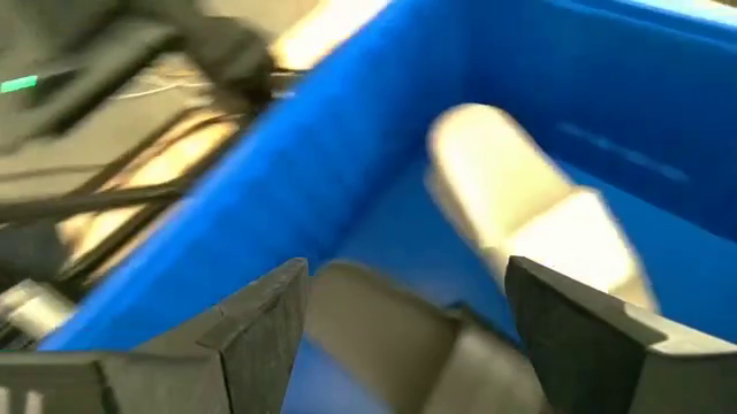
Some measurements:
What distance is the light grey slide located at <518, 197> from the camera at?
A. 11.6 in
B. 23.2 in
A
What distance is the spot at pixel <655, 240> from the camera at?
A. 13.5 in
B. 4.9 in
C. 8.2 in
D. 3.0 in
A
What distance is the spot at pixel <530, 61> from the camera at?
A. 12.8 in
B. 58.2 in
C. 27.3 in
A
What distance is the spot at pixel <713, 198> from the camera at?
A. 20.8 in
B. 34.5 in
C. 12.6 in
C
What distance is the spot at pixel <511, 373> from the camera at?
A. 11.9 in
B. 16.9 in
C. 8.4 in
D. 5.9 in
A
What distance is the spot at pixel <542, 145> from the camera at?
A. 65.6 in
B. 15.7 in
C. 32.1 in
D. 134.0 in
B
